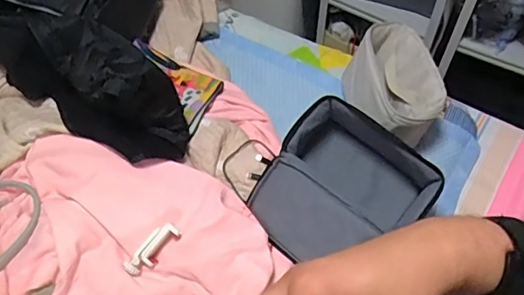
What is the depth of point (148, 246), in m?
0.827
